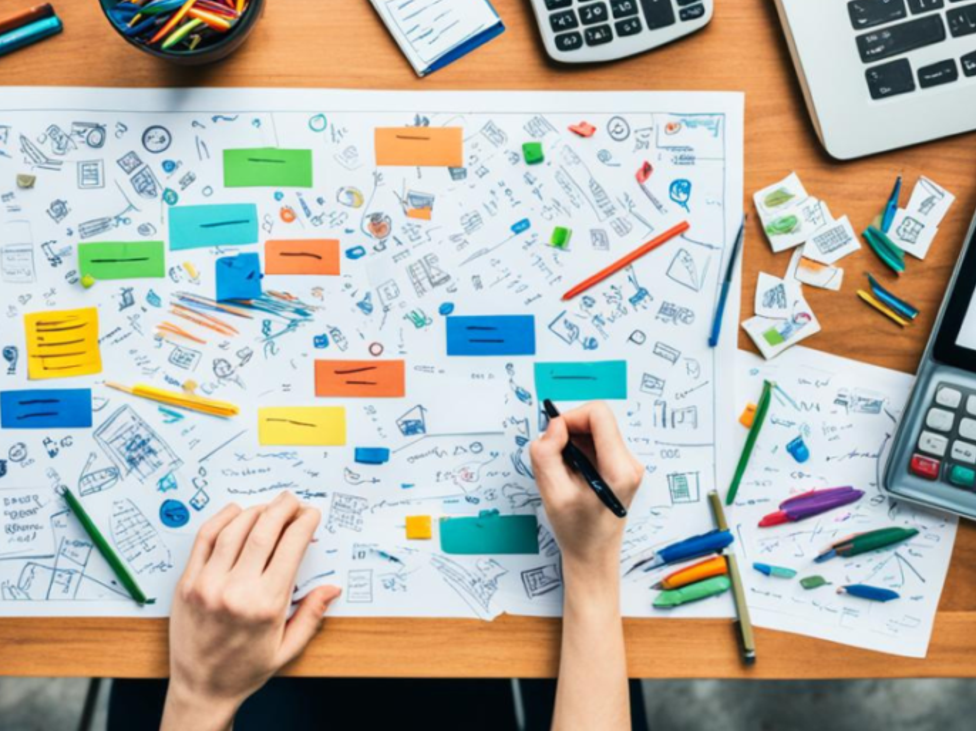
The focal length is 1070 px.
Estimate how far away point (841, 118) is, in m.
1.004
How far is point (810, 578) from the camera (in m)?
1.027
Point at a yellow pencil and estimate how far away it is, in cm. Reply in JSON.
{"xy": [179, 398], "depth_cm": 102.8}
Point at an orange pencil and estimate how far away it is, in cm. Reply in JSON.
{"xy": [626, 260], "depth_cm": 103.1}
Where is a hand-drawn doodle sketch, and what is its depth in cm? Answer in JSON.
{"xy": [286, 329], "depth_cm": 102.8}
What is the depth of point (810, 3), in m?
0.998
